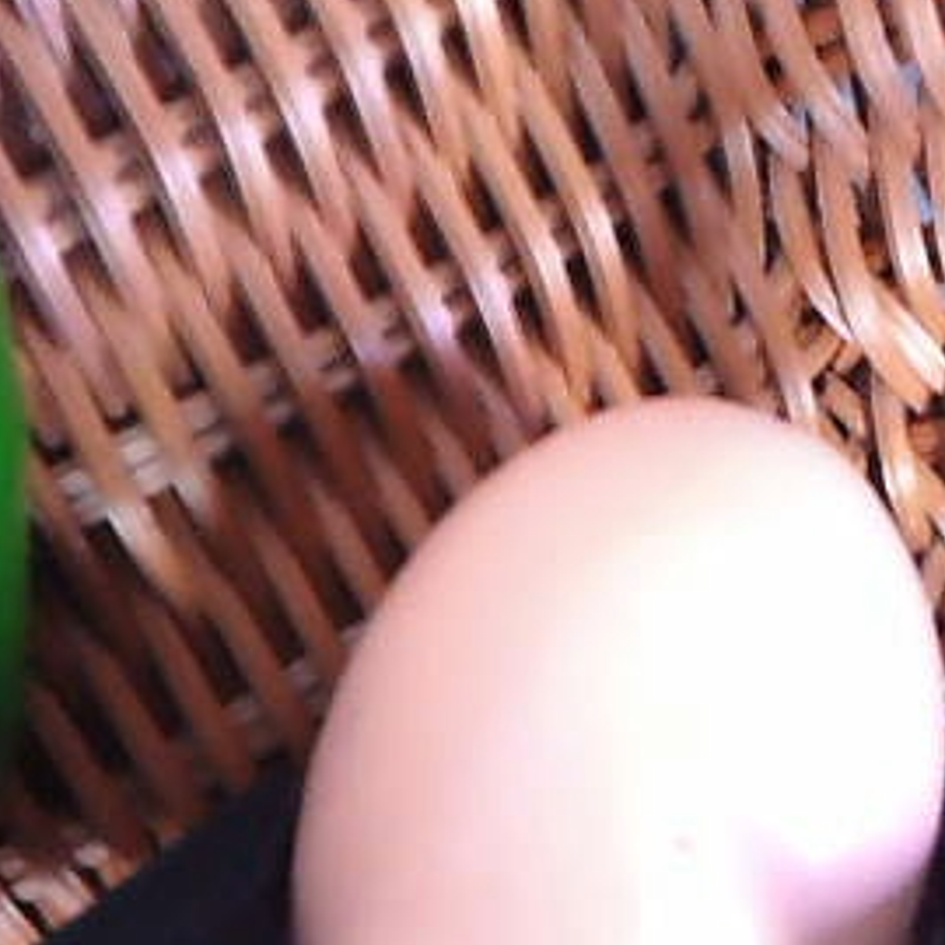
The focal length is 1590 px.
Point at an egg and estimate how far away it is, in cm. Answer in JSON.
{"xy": [621, 817], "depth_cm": 9.2}
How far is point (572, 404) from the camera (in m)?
0.134
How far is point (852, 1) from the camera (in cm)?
12.2
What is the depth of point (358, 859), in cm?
9.7
